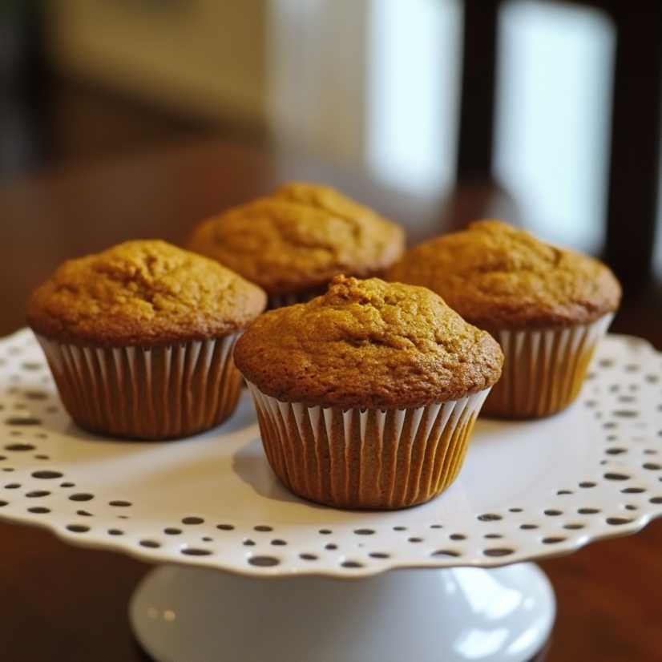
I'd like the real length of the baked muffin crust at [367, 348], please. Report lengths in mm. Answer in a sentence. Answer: The length of the baked muffin crust at [367, 348] is about 77 millimeters.
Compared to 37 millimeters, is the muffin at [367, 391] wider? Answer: Yes
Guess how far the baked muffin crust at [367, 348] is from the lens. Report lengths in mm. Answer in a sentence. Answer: The baked muffin crust at [367, 348] has a depth from the camera of 543 millimeters.
